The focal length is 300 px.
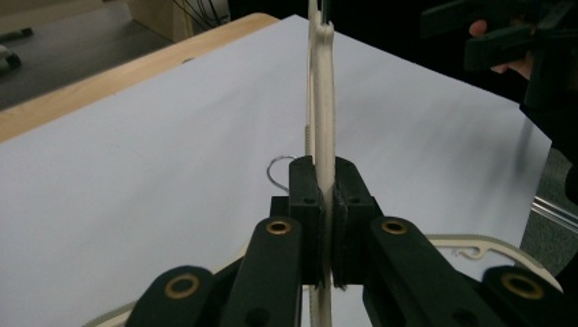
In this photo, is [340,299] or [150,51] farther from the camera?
[150,51]

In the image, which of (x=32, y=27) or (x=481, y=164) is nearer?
(x=481, y=164)

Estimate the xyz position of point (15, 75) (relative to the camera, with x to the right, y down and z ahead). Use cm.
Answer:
(-130.9, -42.1, 140.6)

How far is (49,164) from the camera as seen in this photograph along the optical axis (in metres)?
0.319

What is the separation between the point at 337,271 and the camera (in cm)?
8.1

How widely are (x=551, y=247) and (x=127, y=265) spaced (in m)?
1.315

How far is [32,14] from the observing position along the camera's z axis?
109.8 centimetres

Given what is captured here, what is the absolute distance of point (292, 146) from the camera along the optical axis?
0.361 metres

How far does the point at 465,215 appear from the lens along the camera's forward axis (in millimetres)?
307

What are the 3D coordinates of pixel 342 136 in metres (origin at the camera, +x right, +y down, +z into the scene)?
(0.068, -0.034, 0.379)

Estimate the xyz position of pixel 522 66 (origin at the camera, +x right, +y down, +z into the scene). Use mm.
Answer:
(205, -86, 258)

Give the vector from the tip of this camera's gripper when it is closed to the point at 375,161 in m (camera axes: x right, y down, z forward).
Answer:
(0.093, -0.010, 0.239)

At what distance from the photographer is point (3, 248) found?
0.255 meters

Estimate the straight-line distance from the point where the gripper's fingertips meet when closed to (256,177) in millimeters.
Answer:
217

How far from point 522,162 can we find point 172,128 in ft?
1.432

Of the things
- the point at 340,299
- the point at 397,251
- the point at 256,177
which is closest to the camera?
the point at 397,251

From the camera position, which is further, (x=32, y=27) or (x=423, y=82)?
(x=32, y=27)

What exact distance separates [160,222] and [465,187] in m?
0.327

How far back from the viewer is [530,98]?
0.277 meters

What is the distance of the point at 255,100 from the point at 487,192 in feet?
1.013

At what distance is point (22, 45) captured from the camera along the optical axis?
158.2 centimetres

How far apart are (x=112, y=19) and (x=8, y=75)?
0.708 meters

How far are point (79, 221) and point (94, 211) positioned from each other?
0.014 meters

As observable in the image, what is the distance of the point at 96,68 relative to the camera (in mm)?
1493

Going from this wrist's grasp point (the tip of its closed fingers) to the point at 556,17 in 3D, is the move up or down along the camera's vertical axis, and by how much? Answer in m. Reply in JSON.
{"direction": "up", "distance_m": 0.110}

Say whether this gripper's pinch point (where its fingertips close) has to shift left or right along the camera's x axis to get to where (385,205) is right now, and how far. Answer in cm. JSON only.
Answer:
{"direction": "right", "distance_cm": 9.1}

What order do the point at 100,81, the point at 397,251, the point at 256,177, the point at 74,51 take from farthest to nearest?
the point at 74,51 → the point at 100,81 → the point at 256,177 → the point at 397,251
